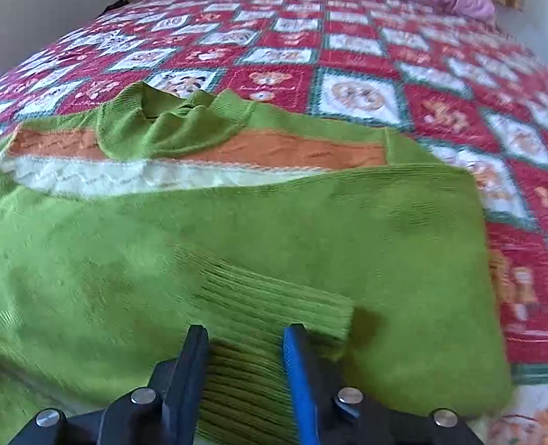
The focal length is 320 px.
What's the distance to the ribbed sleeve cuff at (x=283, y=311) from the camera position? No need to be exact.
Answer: 5 in
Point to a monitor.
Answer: no monitor in this image
